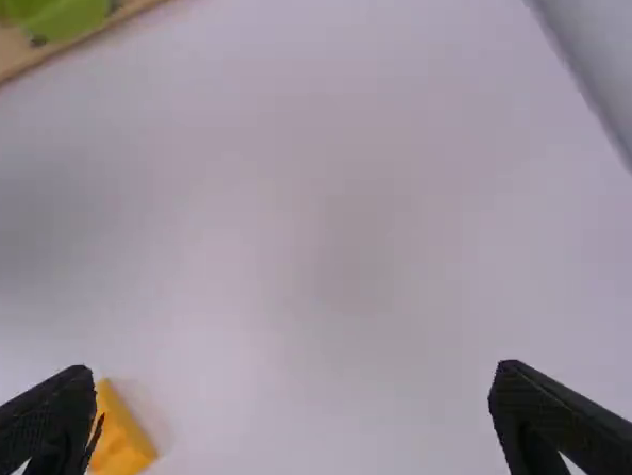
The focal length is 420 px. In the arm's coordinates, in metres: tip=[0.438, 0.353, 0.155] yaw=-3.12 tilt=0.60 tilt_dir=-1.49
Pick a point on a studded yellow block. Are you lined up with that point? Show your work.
Studded yellow block: at (125, 452)
Going straight down, the gripper lands at: (307, 326)
Error right in the image ~ -0.115 m
Error up in the image ~ -0.077 m
Image right, in the arm's axes = (cos(yaw), sin(yaw)) = (cos(-3.12), sin(-3.12)) = (-1.000, -0.022)
Image up, in the arm's axes = (-sin(yaw), cos(yaw)) = (0.022, -1.000)
Move = error right * image right + error up * image up = -0.115 * (-1.000, -0.022) + (-0.077) * (0.022, -1.000) = (0.113, 0.080) m
Target = tip + move = (0.438, 0.353) + (0.113, 0.080) = (0.551, 0.433) m
Length of the move = sqrt(0.113**2 + 0.080**2) = 0.138 m
Lined up (within 0.02 m)? 0.138 >= 0.02, so no
